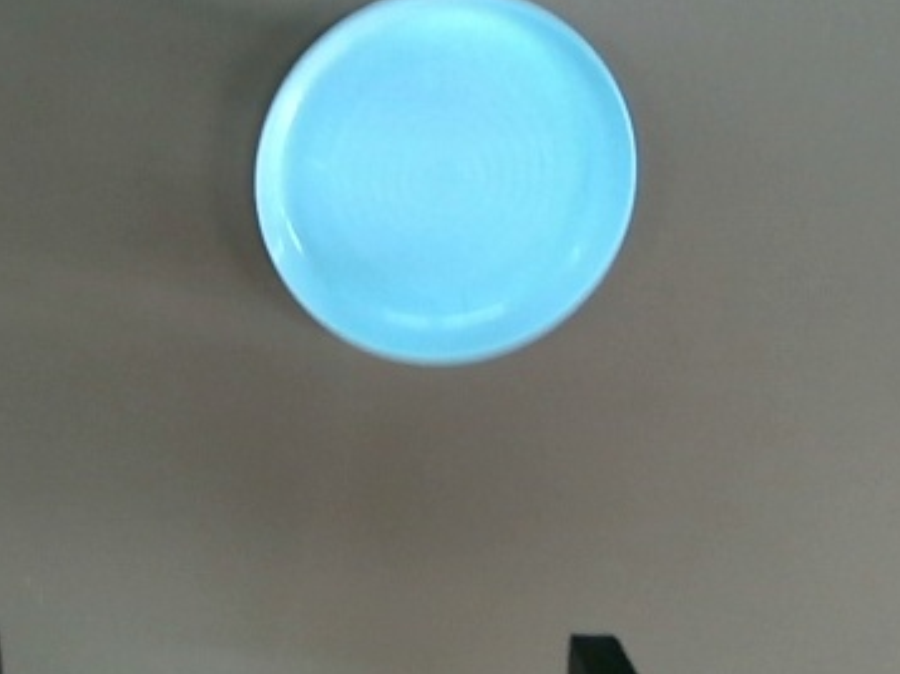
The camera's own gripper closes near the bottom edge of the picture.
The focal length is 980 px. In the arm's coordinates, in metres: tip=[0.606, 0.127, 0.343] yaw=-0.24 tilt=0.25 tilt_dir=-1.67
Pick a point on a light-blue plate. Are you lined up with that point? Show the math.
Light-blue plate: pixel (448, 149)
Spot straight below the gripper: (302, 182)
Offset right in the image ≈ 0.073 m
Offset up in the image ≈ 0.015 m
Image right, in the arm's axes = (cos(yaw), sin(yaw)) = (cos(-0.24), sin(-0.24)) = (0.971, -0.238)
Image up, in the arm's axes = (-sin(yaw), cos(yaw)) = (0.238, 0.971)
Move = offset right * image right + offset up * image up = 0.073 * (0.971, -0.238) + 0.015 * (0.238, 0.971) = (0.074, -0.003) m
Target = tip + move = (0.606, 0.127) + (0.074, -0.003) = (0.680, 0.124) m
Distance to move = sqrt(0.074^2 + (-0.003)^2) = 0.074 m
Lined up (within 0.02 m)? 0.074 >= 0.02, so no
